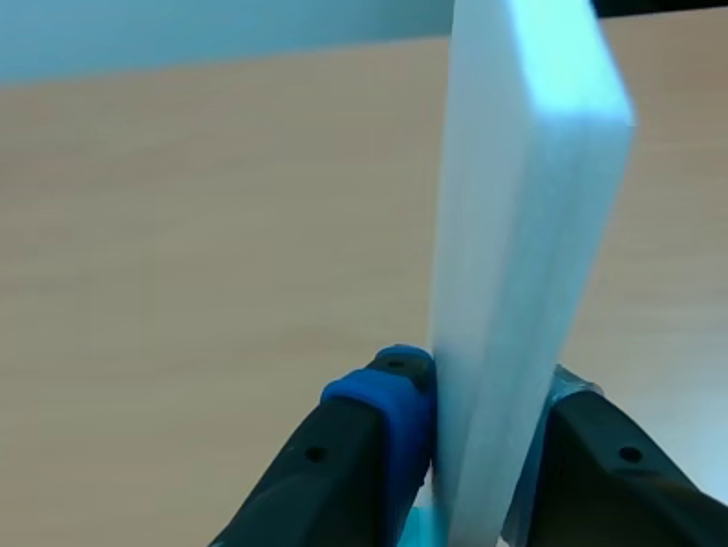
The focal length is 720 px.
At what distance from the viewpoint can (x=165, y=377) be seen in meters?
0.277

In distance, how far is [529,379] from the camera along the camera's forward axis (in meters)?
0.069

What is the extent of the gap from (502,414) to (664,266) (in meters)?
0.255

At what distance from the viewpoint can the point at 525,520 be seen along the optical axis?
0.101 m

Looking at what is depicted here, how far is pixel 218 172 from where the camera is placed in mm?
367

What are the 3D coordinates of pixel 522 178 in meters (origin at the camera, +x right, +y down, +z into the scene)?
(0.012, -0.007, 0.055)

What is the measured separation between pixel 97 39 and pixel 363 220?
0.588 metres

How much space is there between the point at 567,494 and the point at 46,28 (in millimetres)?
817

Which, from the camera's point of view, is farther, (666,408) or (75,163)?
(75,163)

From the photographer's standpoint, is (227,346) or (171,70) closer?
(227,346)

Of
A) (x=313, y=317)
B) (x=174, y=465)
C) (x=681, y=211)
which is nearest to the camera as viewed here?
(x=174, y=465)

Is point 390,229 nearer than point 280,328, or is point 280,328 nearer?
point 280,328

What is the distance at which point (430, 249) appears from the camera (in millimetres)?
317

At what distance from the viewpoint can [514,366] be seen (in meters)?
0.068

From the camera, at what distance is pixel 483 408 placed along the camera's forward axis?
7.3 cm

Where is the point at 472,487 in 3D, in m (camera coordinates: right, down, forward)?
(0.013, 0.025, 0.083)

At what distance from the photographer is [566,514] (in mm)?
91

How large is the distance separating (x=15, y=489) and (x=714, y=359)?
25.7cm

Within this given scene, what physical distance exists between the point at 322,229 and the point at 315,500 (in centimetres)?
25.8

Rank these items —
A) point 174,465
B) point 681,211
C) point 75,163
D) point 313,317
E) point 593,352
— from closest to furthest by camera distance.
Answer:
1. point 174,465
2. point 593,352
3. point 313,317
4. point 681,211
5. point 75,163

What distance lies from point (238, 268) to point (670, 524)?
263 mm

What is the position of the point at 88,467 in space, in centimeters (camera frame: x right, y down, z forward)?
(-9.7, 6.8, 25.1)

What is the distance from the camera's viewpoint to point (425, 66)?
1.394ft
